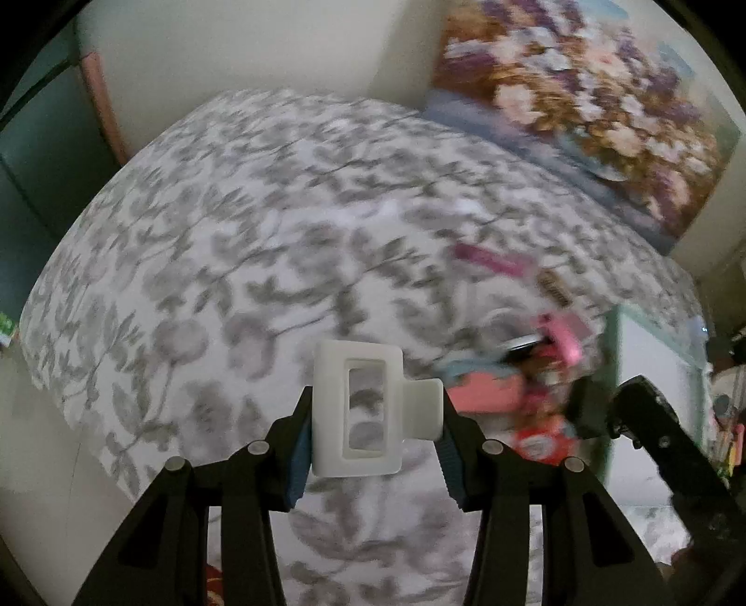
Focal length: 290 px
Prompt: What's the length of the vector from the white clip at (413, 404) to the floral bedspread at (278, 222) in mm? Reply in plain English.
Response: I get 257 mm.

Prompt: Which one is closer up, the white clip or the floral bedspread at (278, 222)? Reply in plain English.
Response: The white clip is closest.

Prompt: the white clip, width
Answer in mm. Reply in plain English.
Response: I'd say 46 mm.

